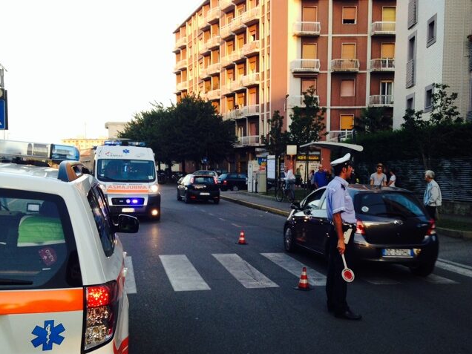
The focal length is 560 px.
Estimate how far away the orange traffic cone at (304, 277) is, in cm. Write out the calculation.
Endpoints: (306, 267), (299, 290)
True size ≈ 33.7 cm
Size in the image = √((306 - 299)² + (290 - 267)²) = 24 px
Distance from the camera = focal length × true size / size in the image = 560 × 33.7 / 24 = 786.3 cm
